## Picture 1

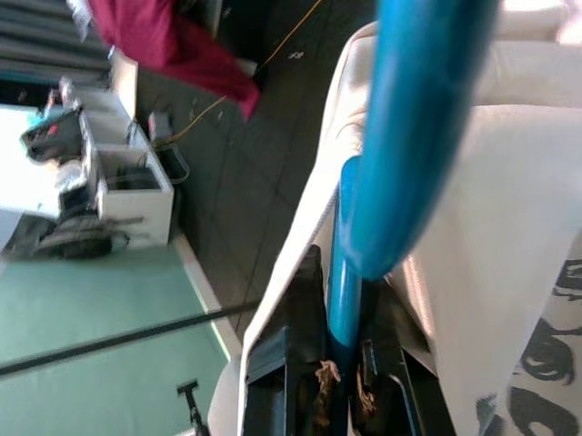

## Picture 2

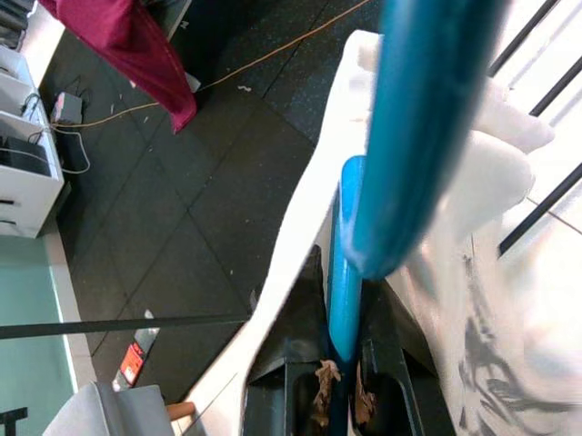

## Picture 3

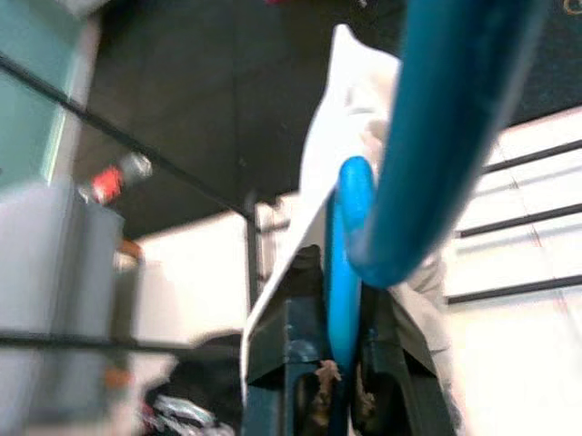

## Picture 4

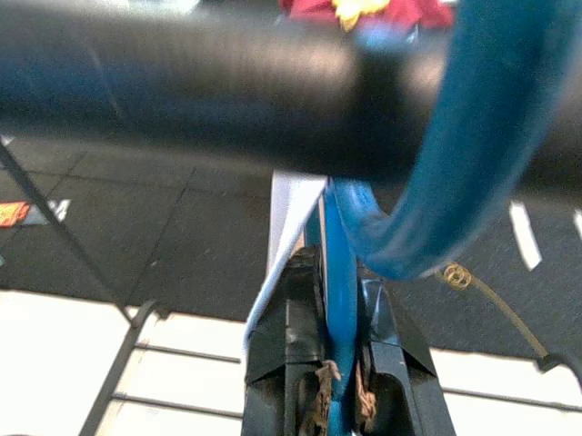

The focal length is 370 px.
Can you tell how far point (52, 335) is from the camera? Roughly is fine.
36 in
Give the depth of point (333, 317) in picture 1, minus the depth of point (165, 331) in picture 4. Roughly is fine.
-34 in
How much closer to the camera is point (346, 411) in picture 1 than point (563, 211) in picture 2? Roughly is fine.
22 in
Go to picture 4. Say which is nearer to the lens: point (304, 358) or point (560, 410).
point (304, 358)
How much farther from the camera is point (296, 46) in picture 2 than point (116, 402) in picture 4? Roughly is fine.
11 in
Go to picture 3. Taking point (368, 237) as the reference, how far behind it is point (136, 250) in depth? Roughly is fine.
41 in
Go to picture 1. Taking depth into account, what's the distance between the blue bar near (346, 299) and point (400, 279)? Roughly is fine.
1 in
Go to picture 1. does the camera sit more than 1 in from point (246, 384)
yes
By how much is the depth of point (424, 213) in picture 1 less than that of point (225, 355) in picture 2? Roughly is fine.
38 in
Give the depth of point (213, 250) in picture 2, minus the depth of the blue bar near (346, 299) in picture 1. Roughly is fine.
41 in
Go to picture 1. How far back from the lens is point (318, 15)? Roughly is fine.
40 in
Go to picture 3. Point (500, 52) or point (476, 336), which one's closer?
point (500, 52)
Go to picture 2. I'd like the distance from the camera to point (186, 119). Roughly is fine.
51 in
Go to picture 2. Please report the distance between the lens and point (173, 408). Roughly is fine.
40 in
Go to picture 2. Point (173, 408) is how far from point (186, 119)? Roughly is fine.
37 in
